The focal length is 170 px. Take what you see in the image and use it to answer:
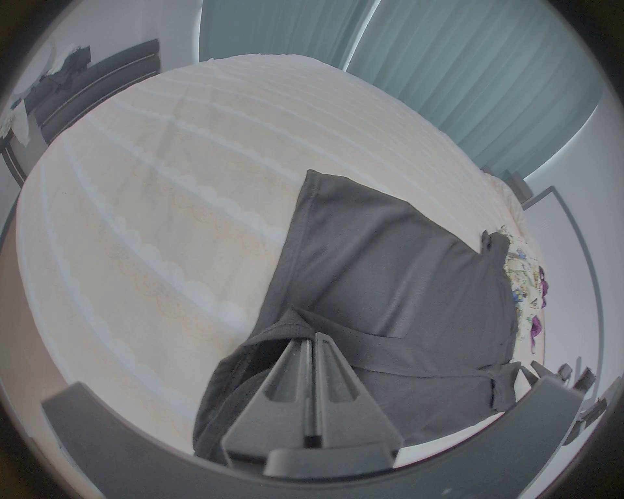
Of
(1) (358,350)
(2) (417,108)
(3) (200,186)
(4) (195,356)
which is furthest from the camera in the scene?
(2) (417,108)

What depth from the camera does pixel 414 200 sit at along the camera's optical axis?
25.2cm

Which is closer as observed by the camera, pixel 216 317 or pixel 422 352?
pixel 216 317

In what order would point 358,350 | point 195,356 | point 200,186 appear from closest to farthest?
point 195,356 < point 358,350 < point 200,186

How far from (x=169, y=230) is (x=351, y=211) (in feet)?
0.591

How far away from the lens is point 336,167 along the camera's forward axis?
22.0 cm

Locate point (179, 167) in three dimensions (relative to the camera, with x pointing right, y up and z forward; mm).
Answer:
(-148, 92, 148)

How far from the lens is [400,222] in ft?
0.661

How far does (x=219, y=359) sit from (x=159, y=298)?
0.065 m

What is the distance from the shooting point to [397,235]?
0.624 feet

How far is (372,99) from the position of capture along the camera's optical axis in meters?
0.493

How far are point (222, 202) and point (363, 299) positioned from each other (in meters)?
0.159

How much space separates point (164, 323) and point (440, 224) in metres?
0.384

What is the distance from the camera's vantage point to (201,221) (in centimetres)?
13.4

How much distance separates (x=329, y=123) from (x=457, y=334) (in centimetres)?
40.0

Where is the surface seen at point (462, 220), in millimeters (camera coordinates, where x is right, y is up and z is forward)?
(341, 66, 298)

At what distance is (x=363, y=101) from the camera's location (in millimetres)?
433

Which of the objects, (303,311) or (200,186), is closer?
(303,311)

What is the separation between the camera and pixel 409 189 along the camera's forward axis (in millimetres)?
261

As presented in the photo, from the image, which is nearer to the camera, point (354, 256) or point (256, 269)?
point (256, 269)

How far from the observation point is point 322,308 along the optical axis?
129 millimetres

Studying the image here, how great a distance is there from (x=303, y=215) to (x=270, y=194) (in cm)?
4.3

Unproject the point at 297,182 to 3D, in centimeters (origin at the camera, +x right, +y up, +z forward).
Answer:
(-1.5, 7.7, 18.6)
